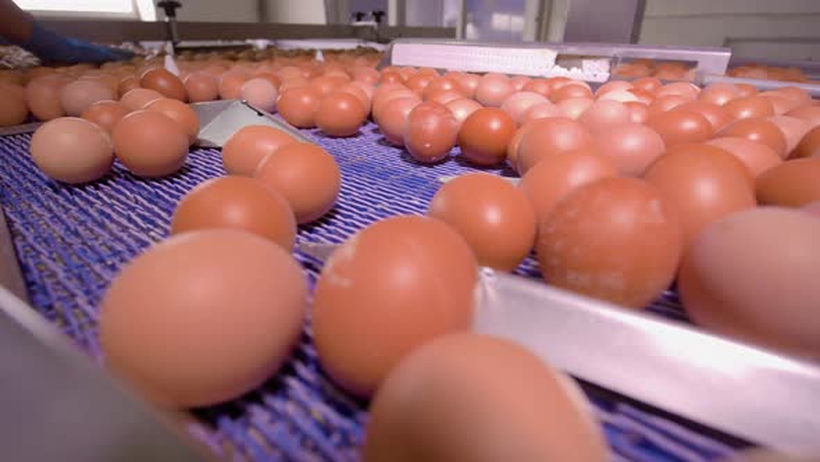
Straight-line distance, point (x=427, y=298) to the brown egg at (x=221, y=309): 5.9 centimeters.
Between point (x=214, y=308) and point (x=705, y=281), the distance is 15.3 centimeters.
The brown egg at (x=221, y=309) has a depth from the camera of 14.7 centimeters.
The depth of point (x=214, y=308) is 14.7 centimeters.
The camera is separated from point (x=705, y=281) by 16.7 centimeters.
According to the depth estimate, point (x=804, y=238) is 15.8 centimeters from the camera.
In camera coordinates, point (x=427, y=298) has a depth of 15.1 centimeters.
